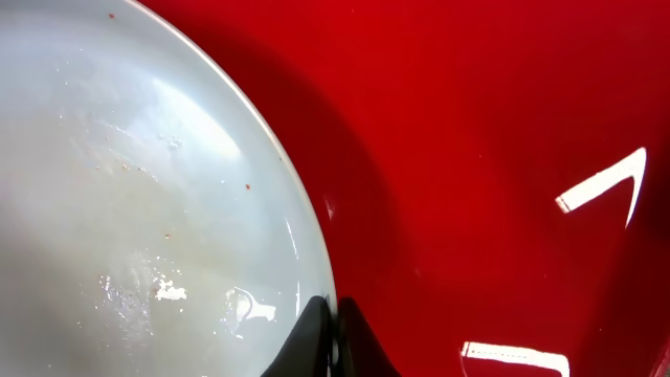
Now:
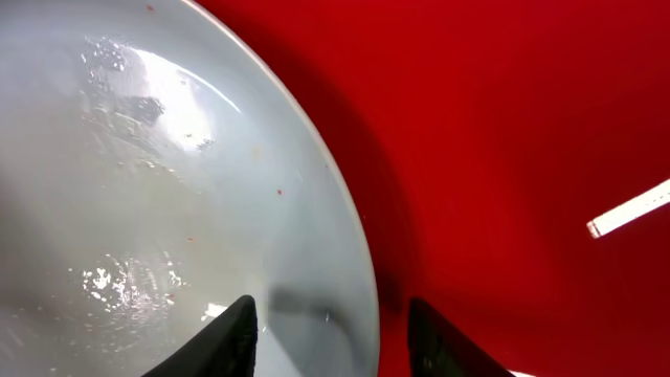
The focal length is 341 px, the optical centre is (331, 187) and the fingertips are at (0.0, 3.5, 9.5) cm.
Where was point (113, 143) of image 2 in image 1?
[90, 148]
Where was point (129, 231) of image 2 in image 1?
[111, 233]
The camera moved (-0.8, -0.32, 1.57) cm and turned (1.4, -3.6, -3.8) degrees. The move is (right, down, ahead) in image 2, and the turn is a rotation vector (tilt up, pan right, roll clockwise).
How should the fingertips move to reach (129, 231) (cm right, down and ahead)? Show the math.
Same point in image 1: (111, 233)
Lens distortion: small
Corrected for the turn = (111, 233) rotated by (-1.4, 3.6, 3.8) degrees = (137, 226)
Disparity in x = 137 - 129 = 8 px, too small to triangulate
Depth ≈ 11.1 cm
Right of the camera = (x - centre x) * depth / focal length = (129 - 331) * 11.1 / 341 = -6.6 cm
Down from the camera = (y - centre y) * depth / focal length = (231 - 187) * 11.1 / 341 = 1.4 cm
Offset = (right, down, depth) - fingertips = (-6.6, 1.4, 11.1) - (0.0, 3.5, 9.5) = (-6.6, -2.1, 1.6) cm
Between the fingers? no
